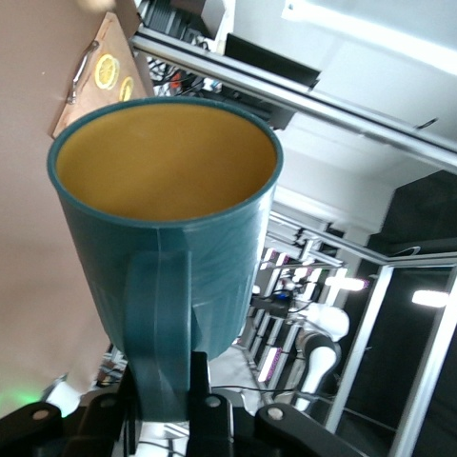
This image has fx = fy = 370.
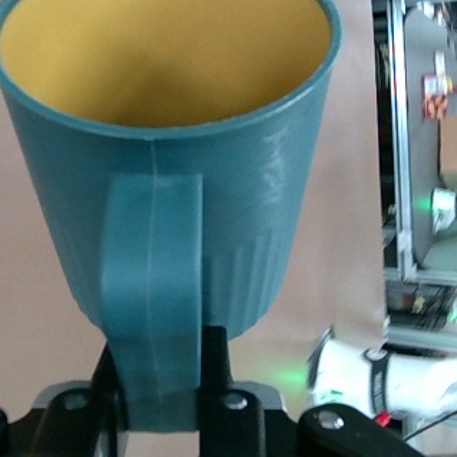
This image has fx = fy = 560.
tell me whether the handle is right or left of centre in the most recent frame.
left
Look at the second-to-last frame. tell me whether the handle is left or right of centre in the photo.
left
